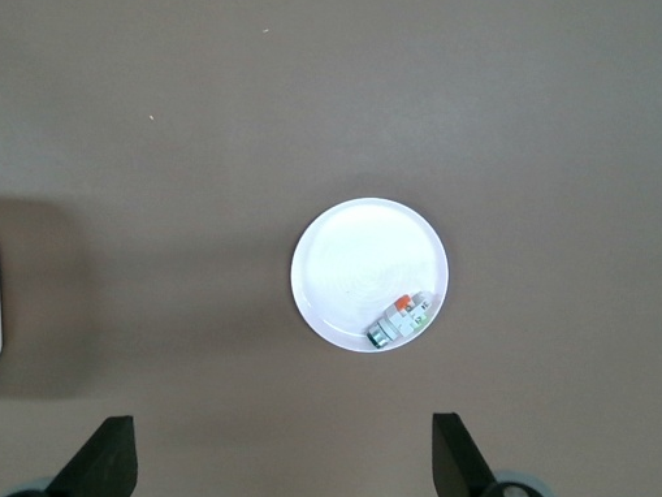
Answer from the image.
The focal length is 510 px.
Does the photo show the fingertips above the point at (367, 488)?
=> Yes.
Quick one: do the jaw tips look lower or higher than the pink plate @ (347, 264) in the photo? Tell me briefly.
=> In the photo, the jaw tips appear lower than the pink plate @ (347, 264).
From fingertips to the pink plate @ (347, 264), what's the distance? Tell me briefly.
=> About 448 millimetres.
